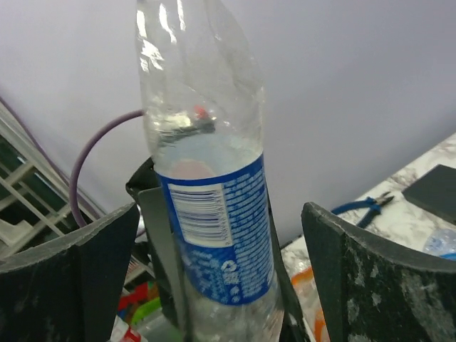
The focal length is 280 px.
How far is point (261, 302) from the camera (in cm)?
15.5
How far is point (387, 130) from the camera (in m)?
0.71
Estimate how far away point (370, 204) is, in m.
0.64
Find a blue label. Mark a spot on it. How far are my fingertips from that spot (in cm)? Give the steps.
Where the fingertips would meet: at (219, 209), depth ≈ 14.9 cm
Blue label: at (219, 215), depth ≈ 13.3 cm
Ahead = object depth − fingertip depth = 13.3 − 14.9 = -1.6 cm
Right of the fingertips ≈ 0.1 cm
Down from the fingertips ≈ 0.1 cm
Straight-line distance = √(ahead² + right² + down²) = √((-1.6)² + 0.1² + 0.1²) = 1.6 cm
